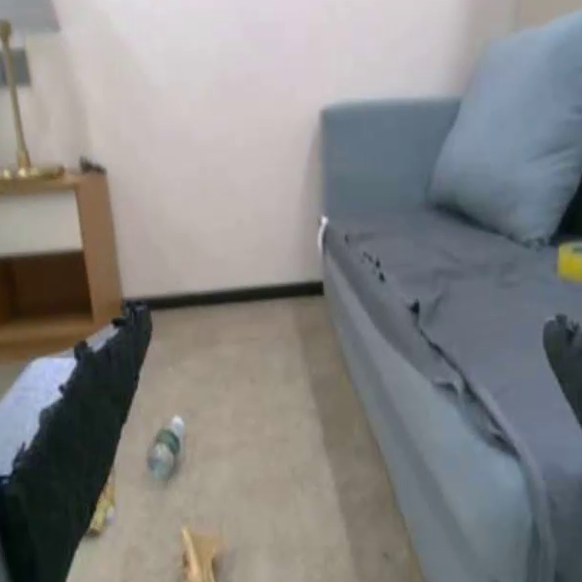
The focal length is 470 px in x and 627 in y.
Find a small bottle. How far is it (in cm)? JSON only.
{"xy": [169, 440], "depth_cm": 104.5}
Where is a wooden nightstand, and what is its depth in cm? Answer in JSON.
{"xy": [34, 243], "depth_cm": 148.6}
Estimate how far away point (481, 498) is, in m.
0.523
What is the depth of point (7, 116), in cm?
169.5
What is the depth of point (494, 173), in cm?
126.2
